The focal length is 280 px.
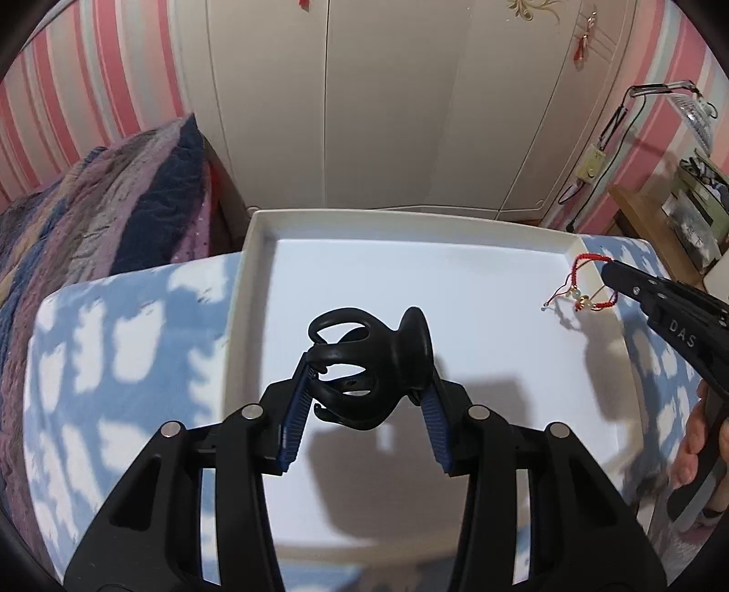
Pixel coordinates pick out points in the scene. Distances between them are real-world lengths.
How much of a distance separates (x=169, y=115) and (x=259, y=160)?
83.9 centimetres

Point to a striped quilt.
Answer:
[91,205]

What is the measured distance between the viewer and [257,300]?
0.672ft

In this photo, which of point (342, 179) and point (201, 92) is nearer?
point (201, 92)

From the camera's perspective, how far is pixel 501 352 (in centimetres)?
20.6

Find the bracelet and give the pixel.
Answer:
(577, 292)

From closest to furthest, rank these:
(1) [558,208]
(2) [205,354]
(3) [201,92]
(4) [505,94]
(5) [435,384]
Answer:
(5) [435,384] < (2) [205,354] < (3) [201,92] < (4) [505,94] < (1) [558,208]

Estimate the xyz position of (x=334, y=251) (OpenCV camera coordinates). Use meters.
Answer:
(-0.026, -0.034, 0.238)

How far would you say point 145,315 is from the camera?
18.6 centimetres

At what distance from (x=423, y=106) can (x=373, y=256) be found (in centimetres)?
78.7

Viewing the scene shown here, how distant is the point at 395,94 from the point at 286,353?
0.844m

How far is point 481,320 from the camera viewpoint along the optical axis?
219mm

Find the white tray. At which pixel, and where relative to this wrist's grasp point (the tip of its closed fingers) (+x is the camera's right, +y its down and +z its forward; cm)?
(255, 237), offset (-8.6, -7.7, 8.0)

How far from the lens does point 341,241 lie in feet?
0.799

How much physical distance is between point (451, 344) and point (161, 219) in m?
0.671

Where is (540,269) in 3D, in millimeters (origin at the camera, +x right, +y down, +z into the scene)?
(186, -23, 256)

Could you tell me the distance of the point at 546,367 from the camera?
20.1cm

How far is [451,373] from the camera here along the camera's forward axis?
19.4 cm

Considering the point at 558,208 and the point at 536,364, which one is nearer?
the point at 536,364

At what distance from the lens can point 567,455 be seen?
0.167ft
